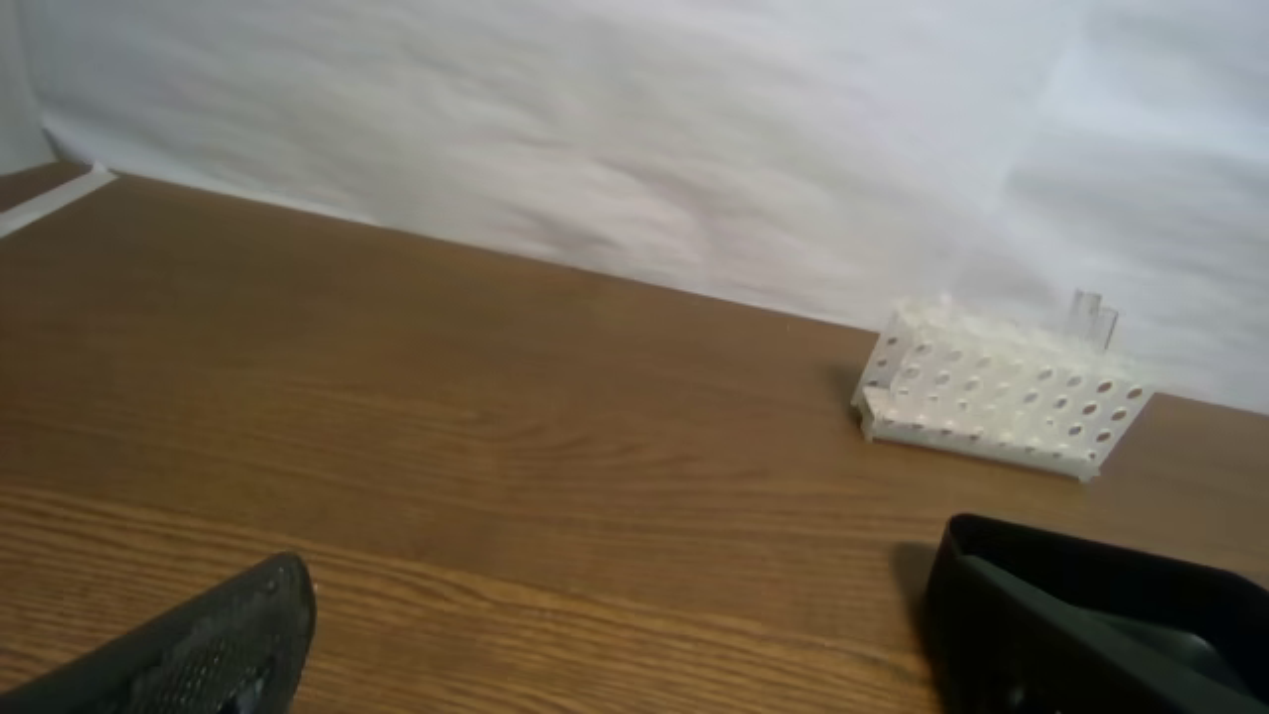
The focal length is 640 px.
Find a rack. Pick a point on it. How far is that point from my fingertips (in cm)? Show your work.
Where the fingertips would meet: pixel (622, 596), depth ≈ 9.6 cm
Rack: pixel (1004, 391), depth ≈ 45.3 cm
Ahead = object depth - fingertip depth = 45.3 - 9.6 = 35.7 cm
Right of the fingertips ≈ 27.2 cm
Down from the fingertips ≈ -1.2 cm
Total distance = √(ahead² + right² + down²) = √(35.7² + 27.2² + (-1.2)²) = 44.9 cm
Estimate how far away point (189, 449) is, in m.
0.339
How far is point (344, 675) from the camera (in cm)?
25.4
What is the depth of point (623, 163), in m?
0.583
